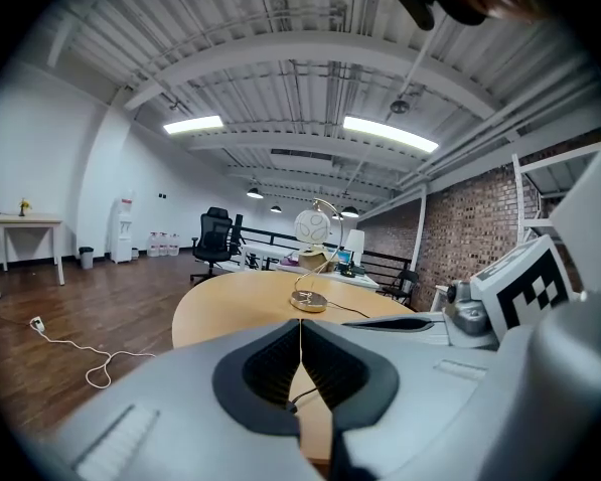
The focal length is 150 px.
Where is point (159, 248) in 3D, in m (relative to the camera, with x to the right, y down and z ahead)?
(-3.189, 0.155, 2.702)

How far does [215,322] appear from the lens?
1.125 ft

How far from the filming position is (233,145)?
2.83 meters

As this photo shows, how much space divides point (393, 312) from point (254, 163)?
502.1cm

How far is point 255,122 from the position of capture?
2389 millimetres

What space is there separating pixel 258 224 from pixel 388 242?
415.0 cm

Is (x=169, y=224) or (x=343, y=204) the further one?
(x=343, y=204)

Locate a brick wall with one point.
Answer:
(471, 229)

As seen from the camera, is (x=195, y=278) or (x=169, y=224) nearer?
(x=195, y=278)

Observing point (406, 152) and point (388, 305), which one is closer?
point (388, 305)

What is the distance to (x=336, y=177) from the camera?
4268 millimetres

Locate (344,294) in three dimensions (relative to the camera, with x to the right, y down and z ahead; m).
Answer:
(0.239, 0.290, 0.774)

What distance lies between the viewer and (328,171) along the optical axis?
3399 millimetres

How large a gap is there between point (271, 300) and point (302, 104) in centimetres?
266.3

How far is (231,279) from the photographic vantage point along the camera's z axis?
0.69 m

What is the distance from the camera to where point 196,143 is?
289.7 centimetres

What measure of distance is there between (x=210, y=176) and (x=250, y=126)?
2.32 m

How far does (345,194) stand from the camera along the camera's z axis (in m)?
4.48
